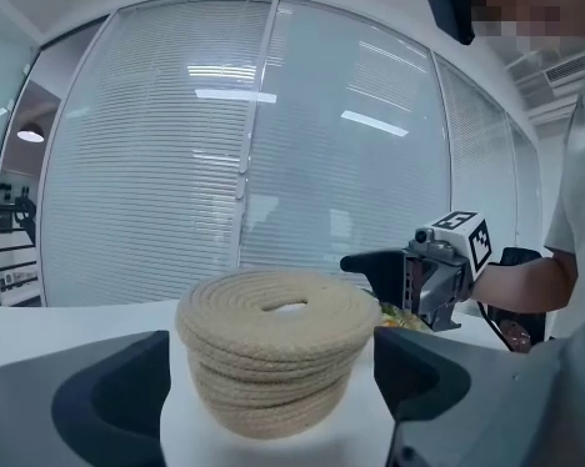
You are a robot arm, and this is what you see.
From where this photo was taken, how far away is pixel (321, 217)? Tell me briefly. Somewhere near 29.6 inches.
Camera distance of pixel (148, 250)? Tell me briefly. 25.0 inches or so.
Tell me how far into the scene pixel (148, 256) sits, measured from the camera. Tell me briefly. Somewhere near 25.1 inches.
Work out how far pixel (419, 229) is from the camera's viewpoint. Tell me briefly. I'd estimate 9.9 inches.
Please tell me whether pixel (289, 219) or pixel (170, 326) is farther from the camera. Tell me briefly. Pixel (289, 219).
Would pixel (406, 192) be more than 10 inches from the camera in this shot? yes
